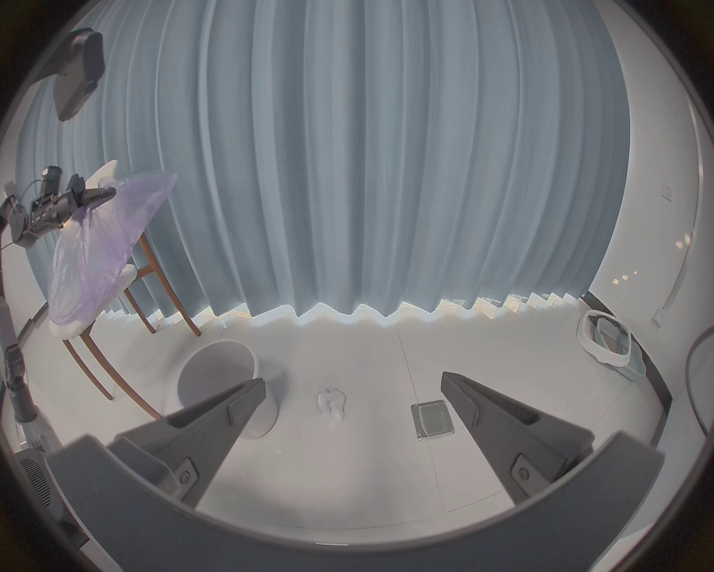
Which is at less depth: pixel 237,449 or pixel 217,215? Answer: Of pixel 237,449 and pixel 217,215, nearest the camera position is pixel 237,449.
Which is at less depth: pixel 411,196 or pixel 432,229? Answer: Of pixel 411,196 and pixel 432,229, nearest the camera position is pixel 411,196.
Which is at less depth: pixel 336,439 or pixel 371,261? Answer: Of pixel 336,439 and pixel 371,261, nearest the camera position is pixel 336,439.
Tell me if pixel 254,274 is beyond 100 cm from the camera. Return a boolean. Answer: false
